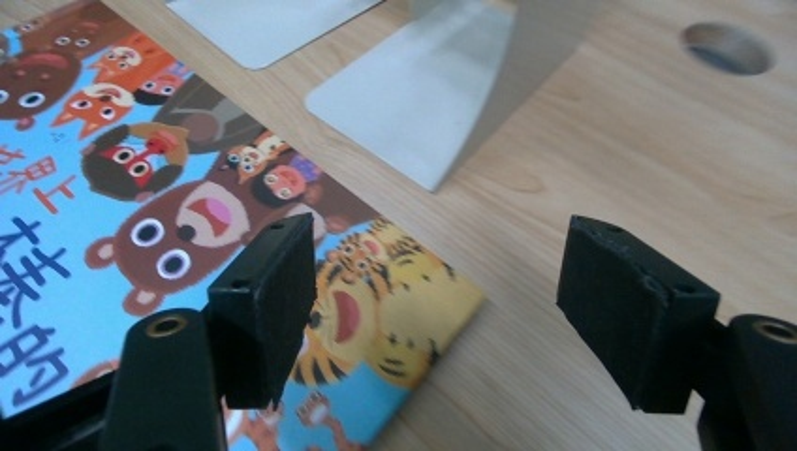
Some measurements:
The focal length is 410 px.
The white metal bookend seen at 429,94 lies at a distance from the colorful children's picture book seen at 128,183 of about 14.0 centimetres.
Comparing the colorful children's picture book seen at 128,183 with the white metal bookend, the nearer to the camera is the colorful children's picture book.
